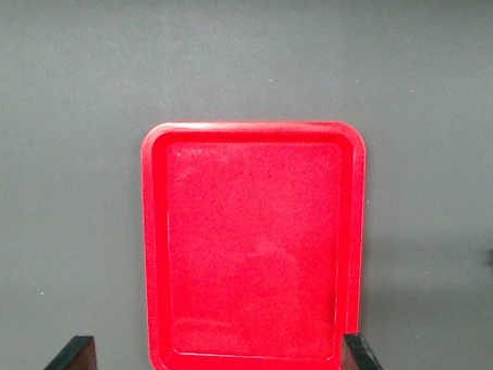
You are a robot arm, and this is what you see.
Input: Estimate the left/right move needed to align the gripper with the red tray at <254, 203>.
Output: 0.8 in right.
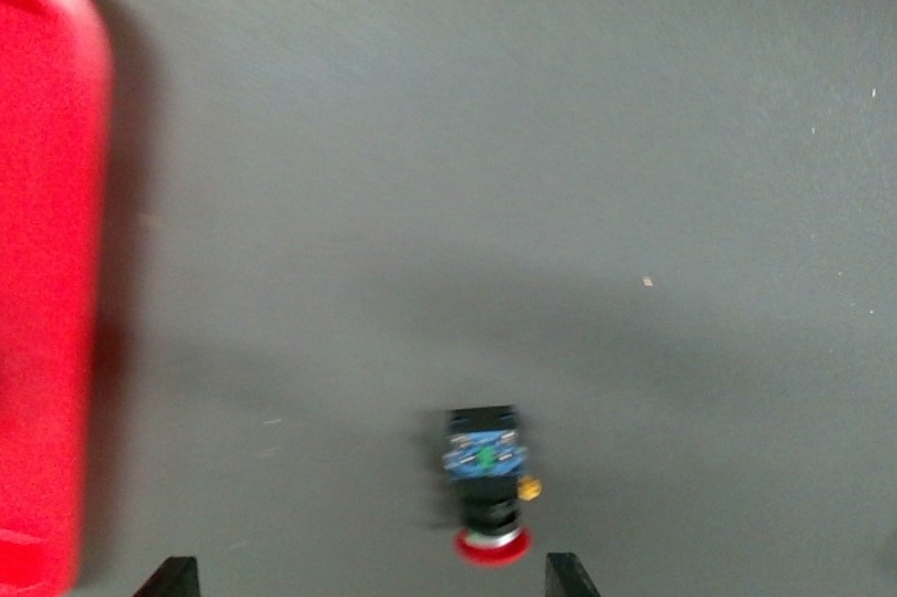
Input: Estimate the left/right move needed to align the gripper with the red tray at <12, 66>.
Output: 6.5 in left.
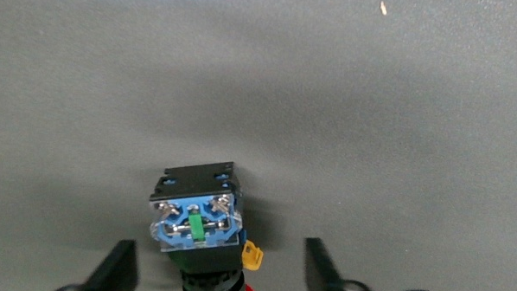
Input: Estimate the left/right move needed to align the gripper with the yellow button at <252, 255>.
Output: 0.6 in right.
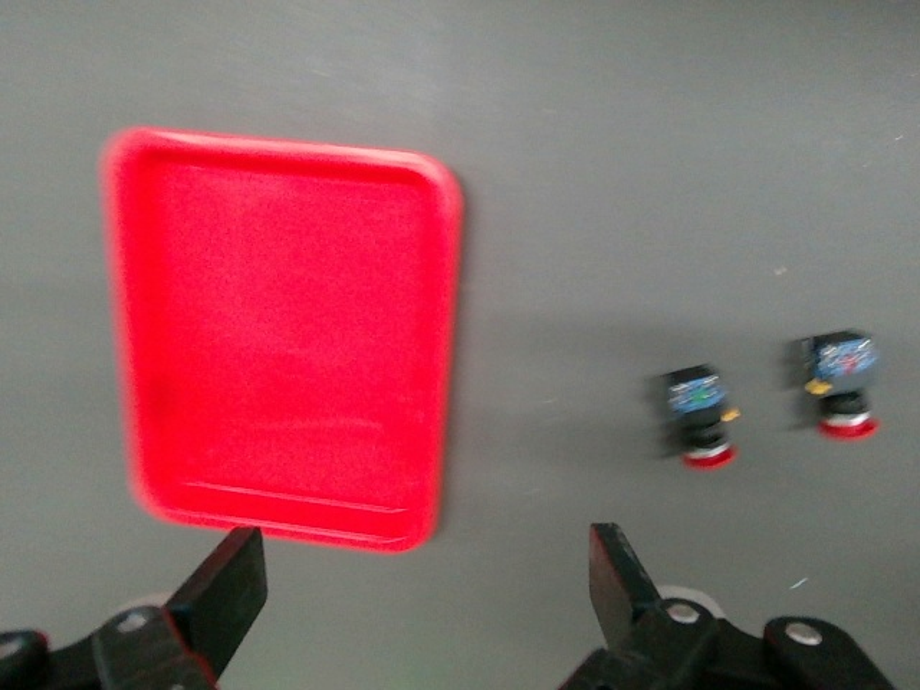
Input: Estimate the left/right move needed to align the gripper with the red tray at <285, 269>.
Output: 5.2 in left.
